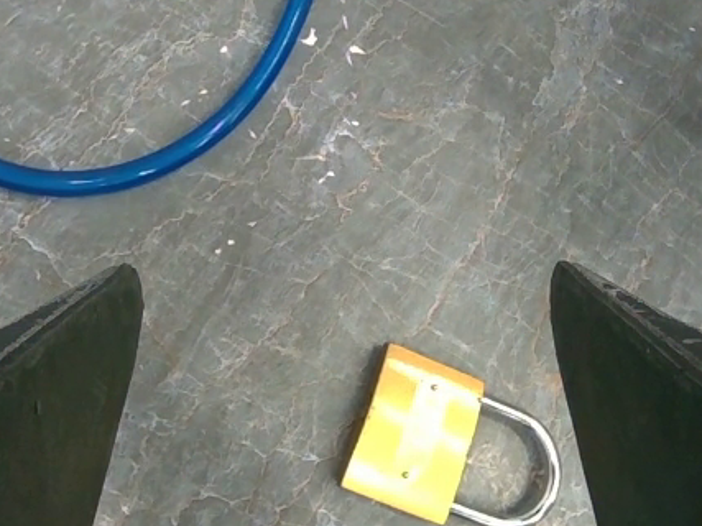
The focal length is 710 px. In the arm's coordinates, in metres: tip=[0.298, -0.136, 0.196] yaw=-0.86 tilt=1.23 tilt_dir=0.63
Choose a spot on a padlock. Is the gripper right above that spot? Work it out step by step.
Padlock: pixel (444, 438)
Going straight down, the gripper lands at: (261, 366)
Gap right in the image ≈ 0.081 m
Gap up in the image ≈ -0.032 m
Image right, in the arm's axes = (cos(yaw), sin(yaw)) = (cos(-0.86), sin(-0.86)) = (0.652, -0.758)
Image up, in the arm's axes = (-sin(yaw), cos(yaw)) = (0.758, 0.652)
Move = gap right × image right + gap up × image up = 0.081 × (0.652, -0.758) + (-0.032) × (0.758, 0.652) = (0.029, -0.082) m
Goal = tip + move = (0.298, -0.136) + (0.029, -0.082) = (0.327, -0.218) m
Length of the move = √(0.029² + (-0.082)²) = 0.087 m
Lined up (within 0.02 m)? 0.087 ≥ 0.02, so no
